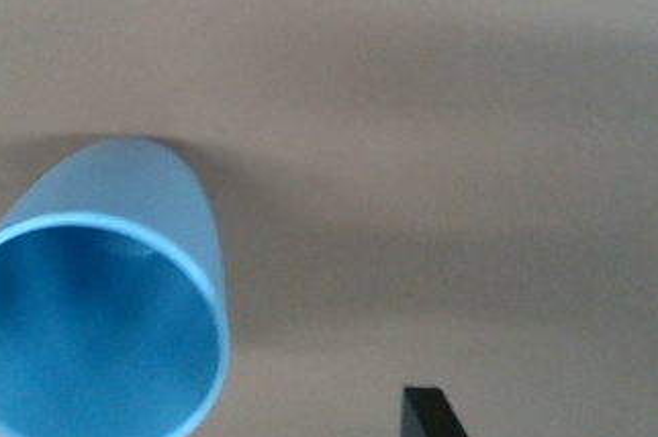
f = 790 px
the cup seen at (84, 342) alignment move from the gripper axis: Left 3.7 cm, down 2.8 cm.
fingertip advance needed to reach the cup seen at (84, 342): 10.1 cm.
